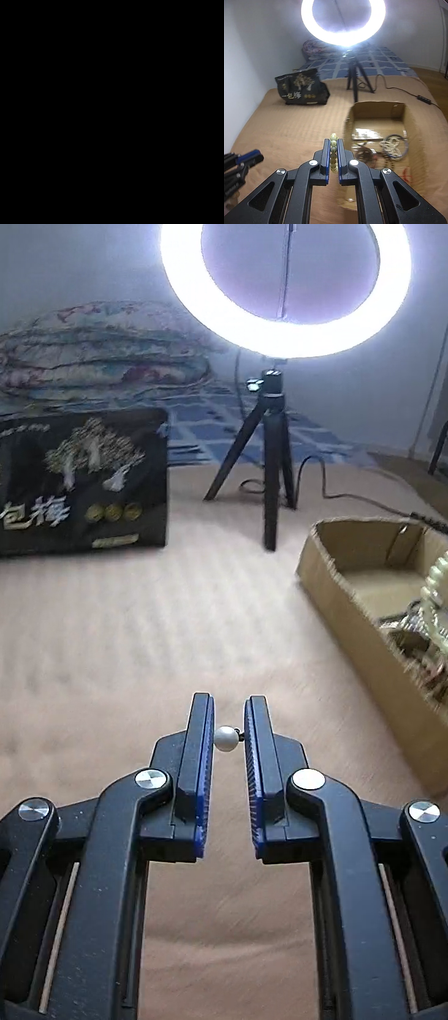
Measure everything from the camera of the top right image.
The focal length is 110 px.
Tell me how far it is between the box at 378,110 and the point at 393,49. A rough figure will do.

About 146 centimetres

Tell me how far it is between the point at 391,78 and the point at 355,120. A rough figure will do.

About 35 centimetres

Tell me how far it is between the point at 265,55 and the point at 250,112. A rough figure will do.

About 42 centimetres

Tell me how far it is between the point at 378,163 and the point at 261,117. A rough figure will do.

About 56 centimetres

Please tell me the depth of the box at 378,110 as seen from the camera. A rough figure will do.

About 29 centimetres

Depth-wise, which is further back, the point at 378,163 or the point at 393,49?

The point at 393,49

